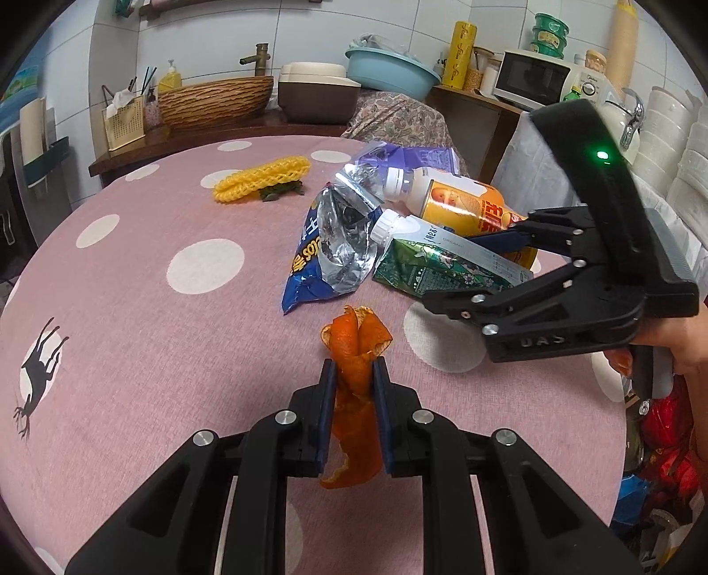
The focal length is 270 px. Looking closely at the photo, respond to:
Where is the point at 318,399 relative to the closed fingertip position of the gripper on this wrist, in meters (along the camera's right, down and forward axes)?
(-0.013, 0.000, -0.043)

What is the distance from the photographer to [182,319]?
16.2 centimetres

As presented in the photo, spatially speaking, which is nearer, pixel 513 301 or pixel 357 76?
pixel 513 301

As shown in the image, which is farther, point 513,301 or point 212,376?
point 212,376

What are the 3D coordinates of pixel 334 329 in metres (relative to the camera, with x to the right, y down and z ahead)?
(-0.010, 0.015, 0.124)

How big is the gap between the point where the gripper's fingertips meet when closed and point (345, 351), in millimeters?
18

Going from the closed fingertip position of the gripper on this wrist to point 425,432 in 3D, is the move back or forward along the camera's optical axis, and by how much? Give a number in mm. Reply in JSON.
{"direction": "back", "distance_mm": 62}

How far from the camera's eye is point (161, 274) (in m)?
0.186

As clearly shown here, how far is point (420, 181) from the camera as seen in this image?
264mm

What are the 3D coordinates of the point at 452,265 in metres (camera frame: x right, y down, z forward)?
(0.066, -0.021, 0.177)

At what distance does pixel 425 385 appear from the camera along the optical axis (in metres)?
0.159

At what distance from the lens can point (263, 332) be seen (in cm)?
16.8

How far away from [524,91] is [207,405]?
1151 millimetres

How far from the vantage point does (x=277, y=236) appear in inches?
9.47

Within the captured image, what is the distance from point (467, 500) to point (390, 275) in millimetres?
172

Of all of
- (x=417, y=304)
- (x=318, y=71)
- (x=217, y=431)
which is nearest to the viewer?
(x=217, y=431)

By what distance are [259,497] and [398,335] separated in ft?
0.489

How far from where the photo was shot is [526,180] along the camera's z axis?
24.56 inches

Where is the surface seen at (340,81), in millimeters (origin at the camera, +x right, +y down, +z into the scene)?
(-42, -562, 545)

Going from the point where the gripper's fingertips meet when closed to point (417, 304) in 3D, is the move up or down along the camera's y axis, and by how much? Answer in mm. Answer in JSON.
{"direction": "up", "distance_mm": 29}

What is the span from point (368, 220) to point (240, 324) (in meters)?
0.115

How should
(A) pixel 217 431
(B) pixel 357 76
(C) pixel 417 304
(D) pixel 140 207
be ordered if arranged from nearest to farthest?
(A) pixel 217 431 < (C) pixel 417 304 < (D) pixel 140 207 < (B) pixel 357 76

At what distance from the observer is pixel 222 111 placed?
54.8cm

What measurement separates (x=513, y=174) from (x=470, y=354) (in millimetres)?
744

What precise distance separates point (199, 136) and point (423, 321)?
2.362 feet

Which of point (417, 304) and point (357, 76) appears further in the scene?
point (357, 76)

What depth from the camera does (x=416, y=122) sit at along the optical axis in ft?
2.334
